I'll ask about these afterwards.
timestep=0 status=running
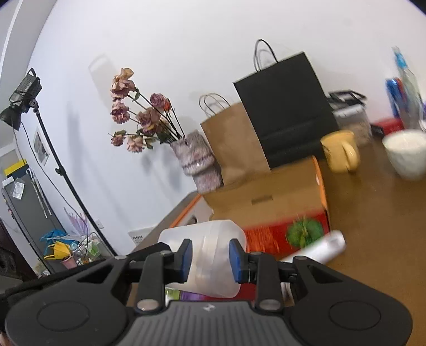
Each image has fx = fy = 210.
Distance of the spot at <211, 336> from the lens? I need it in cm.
3.9 centimetres.

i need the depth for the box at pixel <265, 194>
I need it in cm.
51.7 centimetres.

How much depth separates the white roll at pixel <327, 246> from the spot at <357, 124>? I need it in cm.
25.6 centimetres.

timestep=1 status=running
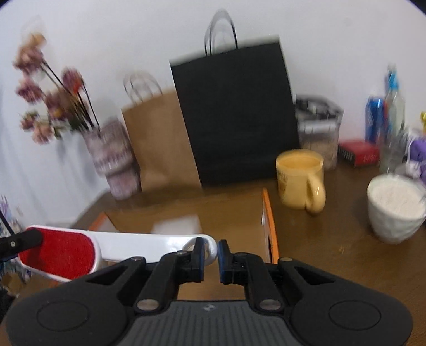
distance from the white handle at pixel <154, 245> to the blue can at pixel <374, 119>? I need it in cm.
60.3 centimetres.

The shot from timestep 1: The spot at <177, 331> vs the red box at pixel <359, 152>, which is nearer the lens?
The spot at <177, 331>.

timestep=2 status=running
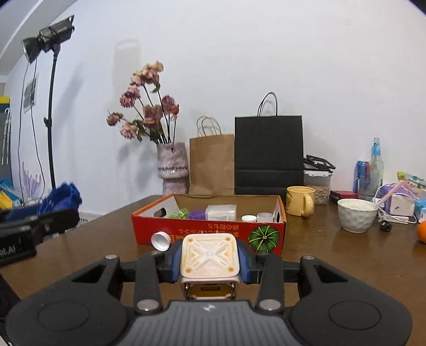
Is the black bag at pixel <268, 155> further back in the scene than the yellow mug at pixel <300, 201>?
Yes.

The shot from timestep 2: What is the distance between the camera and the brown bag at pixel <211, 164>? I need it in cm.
84.5 centimetres.

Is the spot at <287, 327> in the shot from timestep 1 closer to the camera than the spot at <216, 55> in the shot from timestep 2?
Yes.

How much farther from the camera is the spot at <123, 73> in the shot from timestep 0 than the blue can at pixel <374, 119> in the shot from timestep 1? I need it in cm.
10.9 centimetres.

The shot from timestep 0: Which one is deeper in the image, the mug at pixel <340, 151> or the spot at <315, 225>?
The mug at pixel <340, 151>.

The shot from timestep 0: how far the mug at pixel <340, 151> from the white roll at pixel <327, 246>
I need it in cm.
28.6 centimetres.

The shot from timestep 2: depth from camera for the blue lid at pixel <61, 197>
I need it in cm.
16.9 centimetres.

